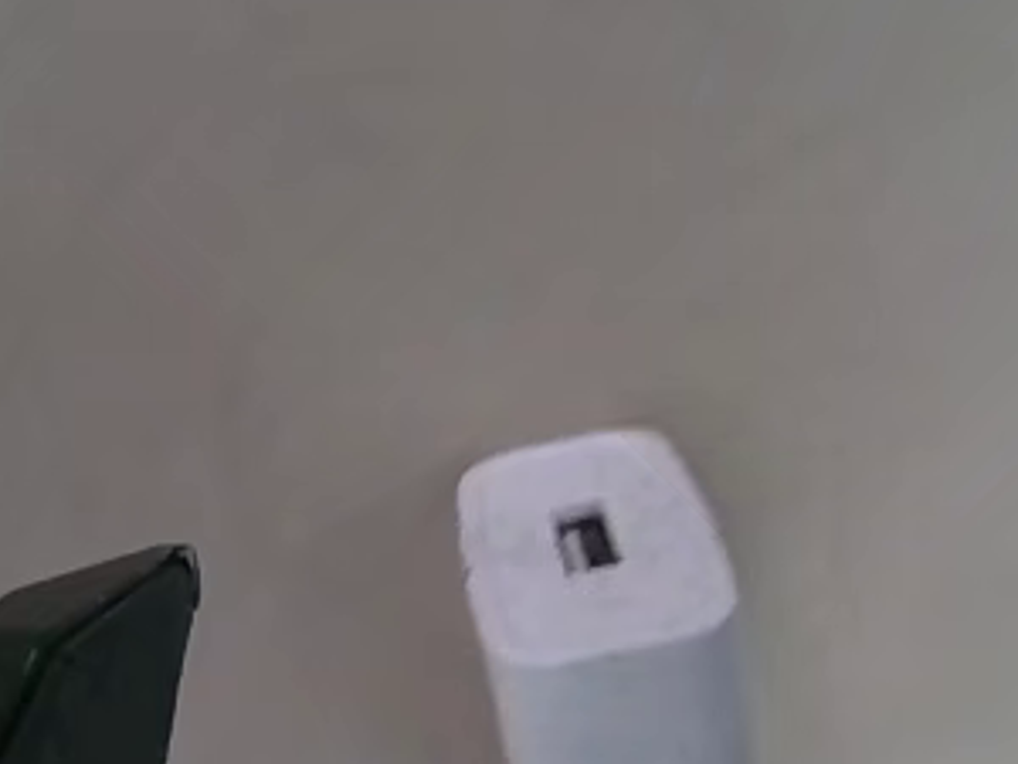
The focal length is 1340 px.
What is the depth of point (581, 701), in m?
0.099
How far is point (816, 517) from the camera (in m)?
0.128
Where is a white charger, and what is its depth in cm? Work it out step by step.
Pixel: (615, 714)
Edge pixels: (507, 756), (748, 700)
Span in pixels = sqrt((748 - 507)^2 + (756 - 700)^2) = 247 px
Real span ≈ 1.9 cm
Depth = focal length * real span / span in pixels = 1340 * 1.9 / 247 = 10.3 cm
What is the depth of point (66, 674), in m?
0.075
